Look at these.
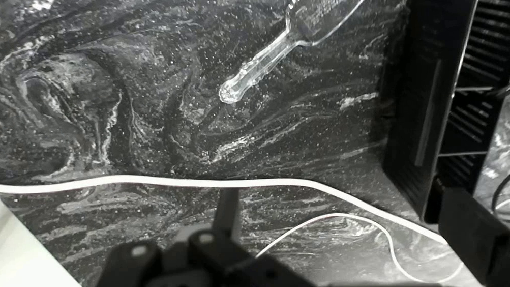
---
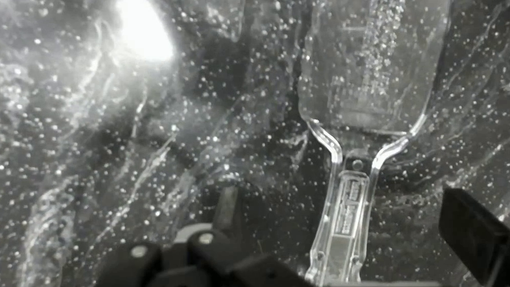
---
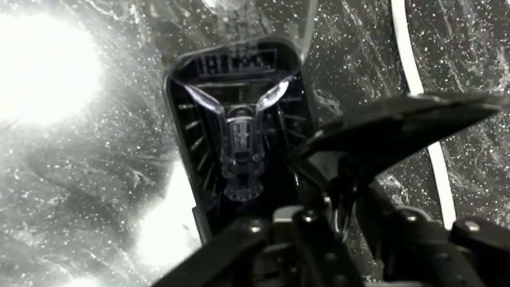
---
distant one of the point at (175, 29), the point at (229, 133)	the point at (175, 29)
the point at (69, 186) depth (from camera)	0.273 m
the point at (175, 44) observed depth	0.265 m
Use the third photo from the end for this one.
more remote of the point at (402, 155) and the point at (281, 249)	the point at (281, 249)
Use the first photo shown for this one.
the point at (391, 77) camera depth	0.461 m
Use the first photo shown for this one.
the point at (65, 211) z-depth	0.504 m
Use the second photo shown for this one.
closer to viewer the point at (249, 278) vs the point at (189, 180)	the point at (249, 278)
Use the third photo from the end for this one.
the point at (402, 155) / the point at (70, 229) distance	0.454 m
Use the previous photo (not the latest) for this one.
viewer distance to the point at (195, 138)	0.163 m
